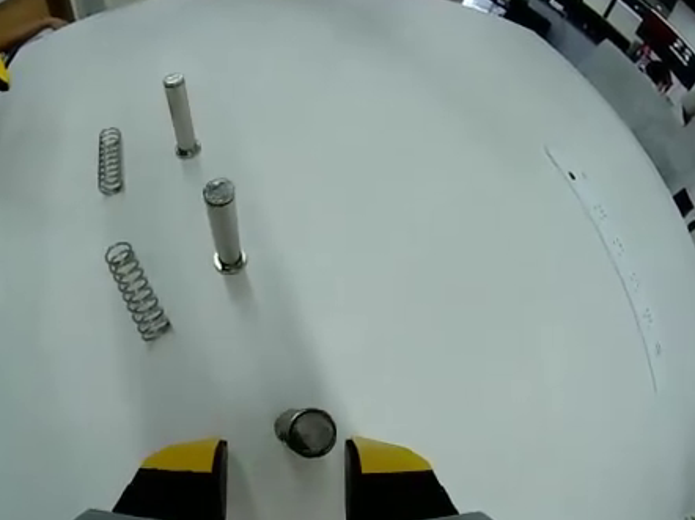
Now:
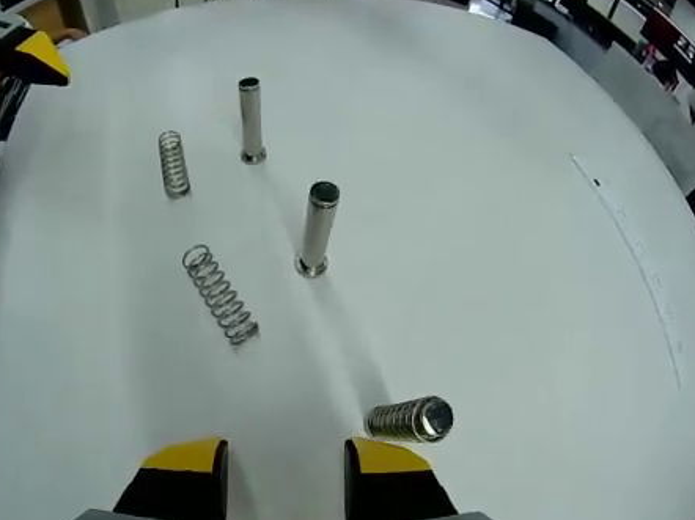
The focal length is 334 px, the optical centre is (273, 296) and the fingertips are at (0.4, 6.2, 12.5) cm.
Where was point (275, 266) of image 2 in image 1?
[199, 263]
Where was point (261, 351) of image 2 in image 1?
[181, 347]
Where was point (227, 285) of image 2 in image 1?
[144, 281]
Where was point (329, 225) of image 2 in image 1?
[235, 222]
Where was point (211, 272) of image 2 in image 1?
[131, 269]
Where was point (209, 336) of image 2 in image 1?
[129, 333]
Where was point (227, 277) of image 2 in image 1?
[145, 274]
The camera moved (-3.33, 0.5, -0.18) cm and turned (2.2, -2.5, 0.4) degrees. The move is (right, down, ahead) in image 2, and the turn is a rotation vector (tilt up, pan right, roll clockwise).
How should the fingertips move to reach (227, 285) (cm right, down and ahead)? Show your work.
Match in image 1: (144, 281)
Lens distortion: too large to triangulate
Depth ≈ 16.5 cm
Right of the camera = (x − centre x) × depth / focal length = (227 − 273) × 16.5 / 334 = -2.3 cm
Down from the camera = (y − centre y) × depth / focal length = (285 − 296) × 16.5 / 334 = -0.5 cm
From the fingertips = (right, down, depth) − fingertips = (-2.3, -0.5, 16.5) − (0.4, 6.2, 12.5) = (-2.7, -6.7, 4.0) cm
Is that point where the fingertips would close? no
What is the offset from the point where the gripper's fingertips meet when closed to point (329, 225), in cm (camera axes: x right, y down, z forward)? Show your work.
Match in image 1: (235, 222)
Lens distortion: small
Corrected for the turn = (235, 222) rotated by (-2.2, 2.5, -0.4) degrees = (249, 236)
Parallax in x = 249 − 329 = -80 px
Pixels from centre = 249 − 273 = -24 px
Depth = (focal length × move right − pixels from centre × move ahead) / parallax = (334 × (-3.33) − (-24) × (-0.18)) / (-80) = (-1112.22 − 4.32) / (-80) = -1116.54 / (-80) = 14.0 cm
Right of the camera ≈ 2.4 cm
Down from the camera ≈ -3.1 cm
From the fingertips = (right, down, depth) − fingertips = (2.4, -3.1, 14.0) − (0.4, 6.2, 12.5) = (2.0, -9.3, 1.5) cm
Is that point where the fingertips would close? no
